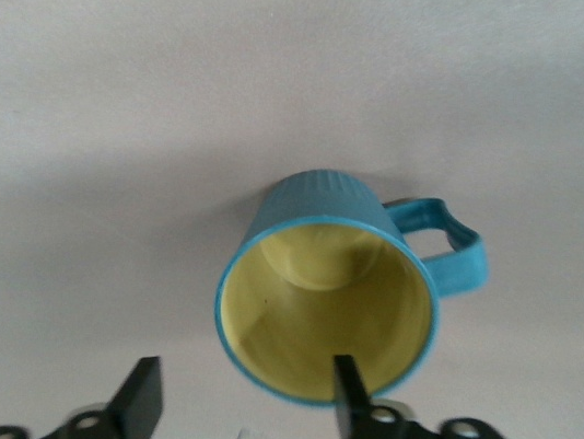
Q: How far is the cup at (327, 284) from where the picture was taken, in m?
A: 0.246 m
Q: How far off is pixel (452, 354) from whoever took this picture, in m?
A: 0.272 m
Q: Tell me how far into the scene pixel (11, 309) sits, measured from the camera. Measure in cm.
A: 27.9 cm
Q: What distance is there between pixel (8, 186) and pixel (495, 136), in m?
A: 0.285 m
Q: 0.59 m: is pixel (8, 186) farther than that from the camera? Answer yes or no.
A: No
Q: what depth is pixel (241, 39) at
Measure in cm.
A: 22.0 cm
